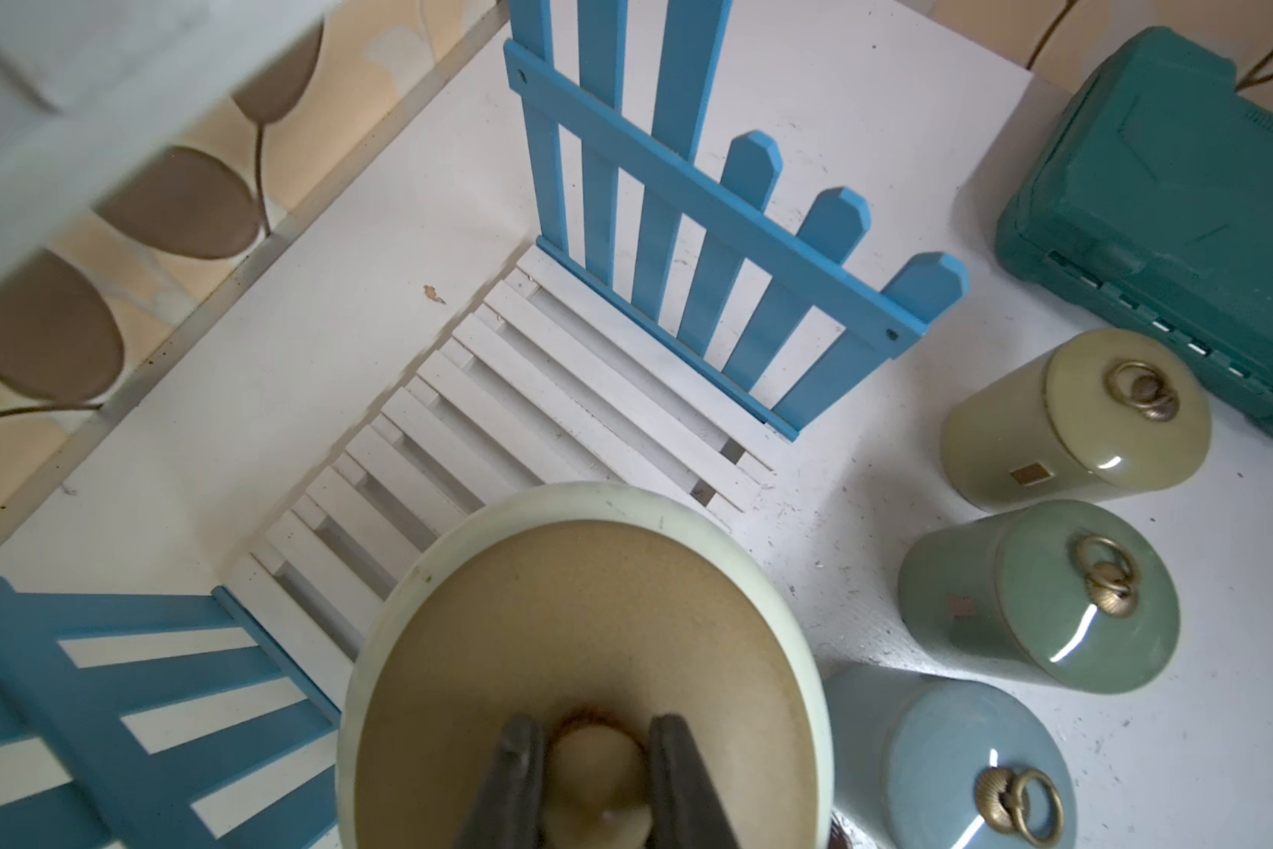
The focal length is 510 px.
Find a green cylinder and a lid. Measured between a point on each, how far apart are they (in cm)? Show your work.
Green cylinder: pixel (1035, 593), depth ≈ 22.5 cm
Lid: pixel (970, 735), depth ≈ 20.5 cm
Gap in the image plane ≈ 6.5 cm
Depth gap = 22.5 - 20.5 = 2.0 cm
Straight-line distance = √(gap in the image plane² + depth gap²) = √(6.5² + 2.0²) = 6.8 cm
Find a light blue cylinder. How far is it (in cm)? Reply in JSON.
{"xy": [919, 729], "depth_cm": 20.9}
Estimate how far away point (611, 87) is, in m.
0.212
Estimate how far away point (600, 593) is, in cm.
10.7
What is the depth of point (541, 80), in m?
0.224
